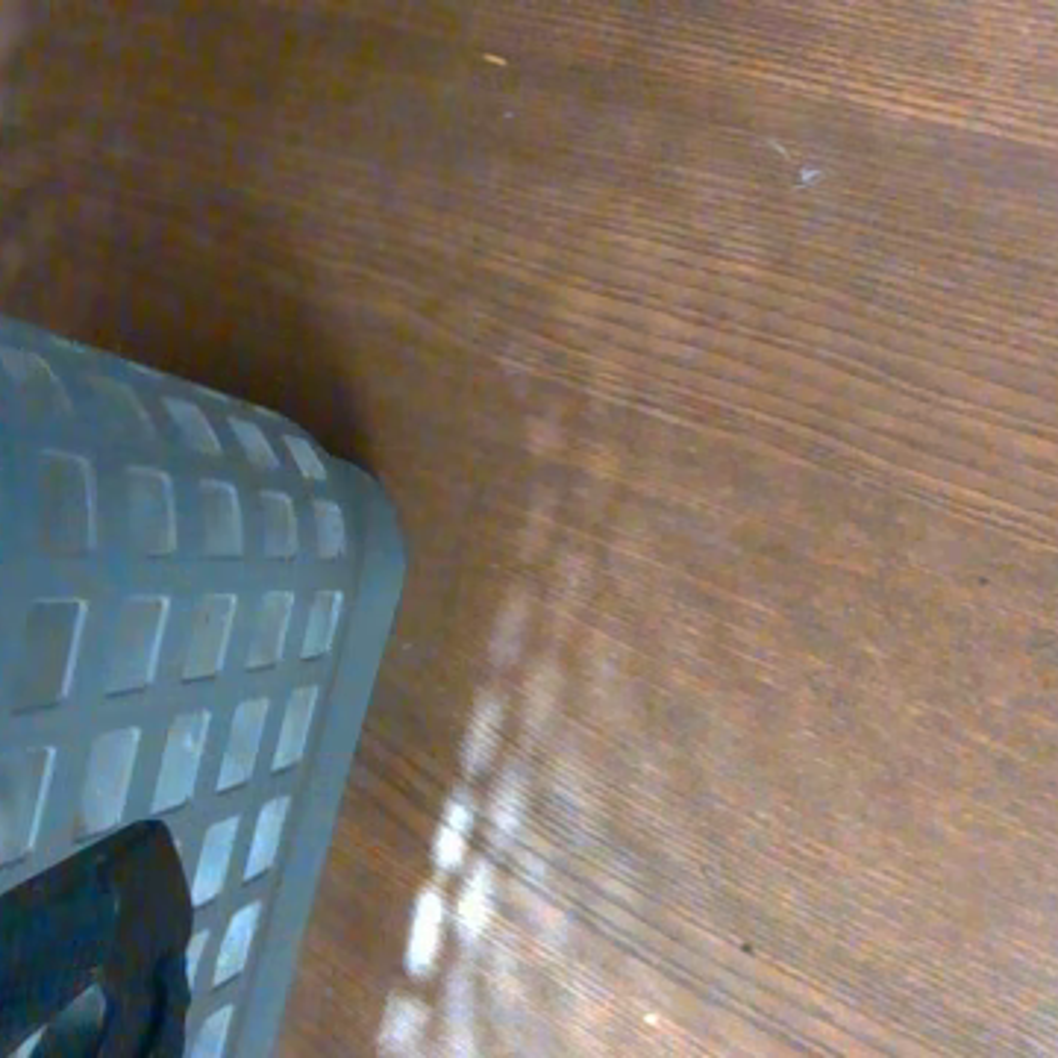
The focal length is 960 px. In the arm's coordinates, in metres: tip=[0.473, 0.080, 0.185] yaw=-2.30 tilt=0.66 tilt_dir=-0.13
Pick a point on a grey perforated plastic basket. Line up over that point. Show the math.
Grey perforated plastic basket: pixel (63, 562)
Going straight down, the gripper lands at: (928, 700)
Gap right in the image ≈ -0.158 m
Gap up in the image ≈ 0.033 m
Image right, in the arm's axes = (cos(yaw), sin(yaw)) = (cos(-2.30), sin(-2.30)) = (-0.666, -0.746)
Image up, in the arm's axes = (-sin(yaw), cos(yaw)) = (0.746, -0.666)
Move = gap right × image right + gap up × image up = -0.158 × (-0.666, -0.746) + 0.033 × (0.746, -0.666) = (0.130, 0.096) m
Target = tip + move = (0.473, 0.080) + (0.130, 0.096) = (0.603, 0.176) m
Distance to move = √(0.130² + 0.096²) = 0.162 m
Already lined up (within 0.02 m)? 0.162 ≥ 0.02, so no
